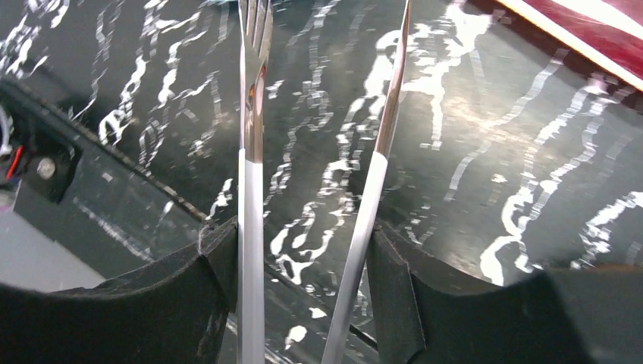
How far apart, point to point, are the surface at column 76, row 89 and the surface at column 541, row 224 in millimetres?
I get 425 millimeters.
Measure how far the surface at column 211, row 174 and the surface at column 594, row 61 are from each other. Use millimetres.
291 millimeters or so.
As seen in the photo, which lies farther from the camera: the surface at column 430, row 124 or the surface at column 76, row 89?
I think the surface at column 76, row 89.
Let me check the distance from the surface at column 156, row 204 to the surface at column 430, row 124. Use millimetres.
Just about 257 millimeters.
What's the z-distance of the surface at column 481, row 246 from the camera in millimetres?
Somewhere near 242 millimeters.
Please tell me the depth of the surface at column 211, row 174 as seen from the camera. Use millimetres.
Looks like 293 millimeters.
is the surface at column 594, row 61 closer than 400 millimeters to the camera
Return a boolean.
true
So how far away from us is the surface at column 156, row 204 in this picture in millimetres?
About 314 millimeters from the camera.
